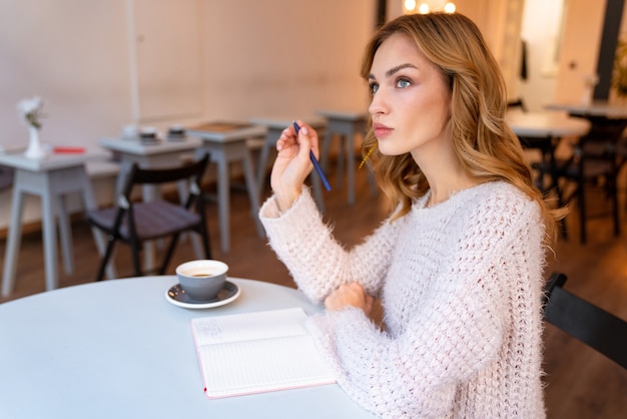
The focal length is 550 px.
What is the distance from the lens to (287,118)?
169 inches

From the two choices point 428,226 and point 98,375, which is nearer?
point 98,375

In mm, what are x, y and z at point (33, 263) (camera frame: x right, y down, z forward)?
(-1607, 308, 3150)

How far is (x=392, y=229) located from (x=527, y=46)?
348 inches

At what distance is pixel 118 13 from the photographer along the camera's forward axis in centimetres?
383

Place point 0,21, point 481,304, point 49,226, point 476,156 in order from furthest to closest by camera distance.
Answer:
point 0,21, point 49,226, point 476,156, point 481,304

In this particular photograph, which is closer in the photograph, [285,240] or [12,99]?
[285,240]

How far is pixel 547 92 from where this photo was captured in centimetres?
905

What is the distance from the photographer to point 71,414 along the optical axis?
0.76 meters

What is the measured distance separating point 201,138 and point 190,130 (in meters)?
0.13

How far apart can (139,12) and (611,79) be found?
234 inches

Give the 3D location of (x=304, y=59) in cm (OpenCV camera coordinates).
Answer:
(-9, -157, 574)

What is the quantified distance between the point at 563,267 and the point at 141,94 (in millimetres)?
3144

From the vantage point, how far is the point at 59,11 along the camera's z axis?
137 inches

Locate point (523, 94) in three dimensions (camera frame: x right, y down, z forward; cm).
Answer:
(355, -194, 929)

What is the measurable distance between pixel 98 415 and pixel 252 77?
4.62 metres

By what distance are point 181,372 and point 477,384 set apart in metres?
0.48

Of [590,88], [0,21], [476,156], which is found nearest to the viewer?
[476,156]

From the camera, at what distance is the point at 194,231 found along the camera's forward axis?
257 cm

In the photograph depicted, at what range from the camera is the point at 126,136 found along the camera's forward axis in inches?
126

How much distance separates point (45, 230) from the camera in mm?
2564

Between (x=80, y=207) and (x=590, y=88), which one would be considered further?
(x=590, y=88)

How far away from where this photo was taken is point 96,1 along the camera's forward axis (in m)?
3.68
